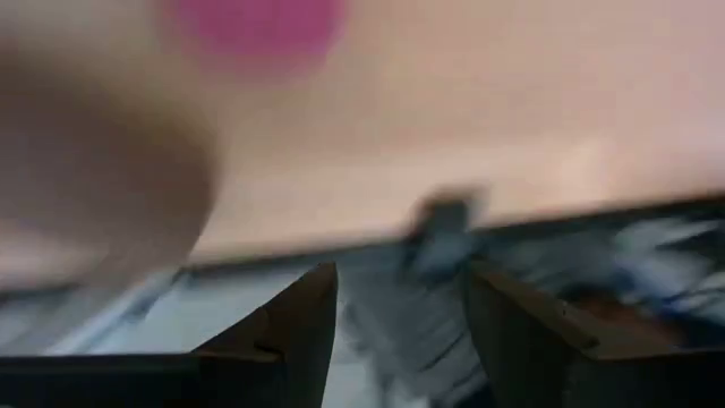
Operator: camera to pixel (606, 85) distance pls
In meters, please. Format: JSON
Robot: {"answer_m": 0.150}
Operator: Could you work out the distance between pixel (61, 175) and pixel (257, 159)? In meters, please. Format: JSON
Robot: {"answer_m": 0.068}
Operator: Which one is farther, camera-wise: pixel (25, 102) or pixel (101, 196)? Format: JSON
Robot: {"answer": "pixel (101, 196)"}
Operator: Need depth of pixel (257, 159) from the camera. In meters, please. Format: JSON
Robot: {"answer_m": 0.142}
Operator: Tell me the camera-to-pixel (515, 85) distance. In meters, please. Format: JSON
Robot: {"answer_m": 0.142}
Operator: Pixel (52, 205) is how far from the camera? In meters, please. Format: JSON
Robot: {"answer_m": 0.138}
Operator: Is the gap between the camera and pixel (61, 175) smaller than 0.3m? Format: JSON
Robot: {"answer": true}
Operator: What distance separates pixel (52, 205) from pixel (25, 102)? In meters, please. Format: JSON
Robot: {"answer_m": 0.045}
